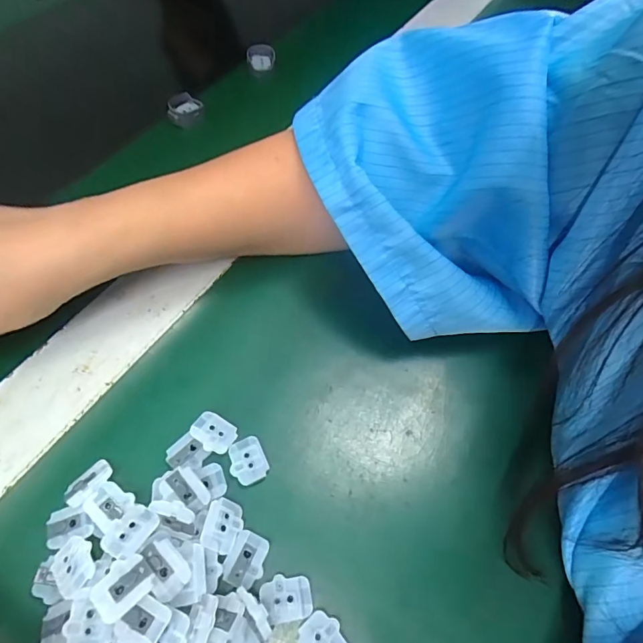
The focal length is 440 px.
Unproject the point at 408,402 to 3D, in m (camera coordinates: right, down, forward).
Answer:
(0.047, 0.044, 0.238)

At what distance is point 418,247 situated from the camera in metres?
0.217

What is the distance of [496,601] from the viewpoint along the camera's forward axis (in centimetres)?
19.3

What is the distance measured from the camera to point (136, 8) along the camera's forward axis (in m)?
1.080

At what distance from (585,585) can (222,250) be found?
9.00 inches

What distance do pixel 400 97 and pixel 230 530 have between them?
0.745ft

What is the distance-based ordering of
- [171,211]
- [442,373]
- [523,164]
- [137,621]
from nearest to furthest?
1. [137,621]
2. [523,164]
3. [171,211]
4. [442,373]

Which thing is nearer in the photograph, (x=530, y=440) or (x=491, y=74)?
(x=491, y=74)

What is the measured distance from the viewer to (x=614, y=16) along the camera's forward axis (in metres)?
0.183

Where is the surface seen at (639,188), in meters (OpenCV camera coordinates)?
(0.122, -0.051, 0.169)

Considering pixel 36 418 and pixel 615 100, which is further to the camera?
pixel 36 418

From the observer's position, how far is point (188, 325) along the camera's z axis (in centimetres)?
25.6

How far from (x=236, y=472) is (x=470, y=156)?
18.8cm

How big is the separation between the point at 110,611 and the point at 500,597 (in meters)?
0.160

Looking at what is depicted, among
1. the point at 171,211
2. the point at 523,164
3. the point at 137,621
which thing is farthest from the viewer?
the point at 171,211

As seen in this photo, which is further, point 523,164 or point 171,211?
point 171,211

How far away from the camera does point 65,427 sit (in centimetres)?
22.3

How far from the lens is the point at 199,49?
118.0 cm

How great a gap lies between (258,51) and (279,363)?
311 mm

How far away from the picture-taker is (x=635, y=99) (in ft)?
0.537

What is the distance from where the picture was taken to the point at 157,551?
0.178m

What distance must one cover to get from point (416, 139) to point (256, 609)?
0.229m

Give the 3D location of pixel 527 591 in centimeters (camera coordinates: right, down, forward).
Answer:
(9.0, 11.8, 19.4)
